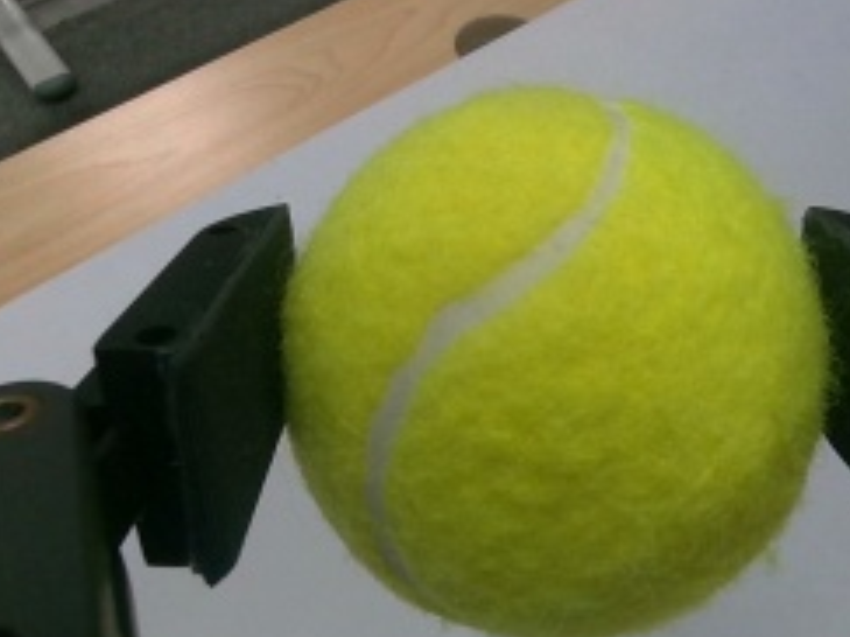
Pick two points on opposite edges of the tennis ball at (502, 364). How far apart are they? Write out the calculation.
Physical size ≈ 6.5 cm
Opposite edges: (288, 364), (827, 364)
Apparent size = 827 - 288 = 539 px
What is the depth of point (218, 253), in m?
0.094
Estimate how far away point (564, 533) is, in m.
0.079
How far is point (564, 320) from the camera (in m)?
0.076
